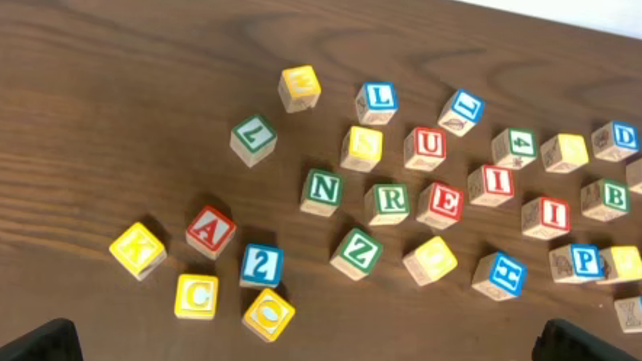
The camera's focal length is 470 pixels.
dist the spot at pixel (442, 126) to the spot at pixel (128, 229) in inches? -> A string stretched from the spot at pixel (442, 126) to the spot at pixel (128, 229) would measure 12.6 inches.
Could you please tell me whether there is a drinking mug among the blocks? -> No, there isn't.
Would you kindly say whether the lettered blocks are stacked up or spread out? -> The blocks are spread out across the surface.
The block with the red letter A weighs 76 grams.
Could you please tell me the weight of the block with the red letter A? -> 76 grams
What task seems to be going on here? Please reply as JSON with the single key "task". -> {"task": "picking up or sorting scattered letter and number blocks"}
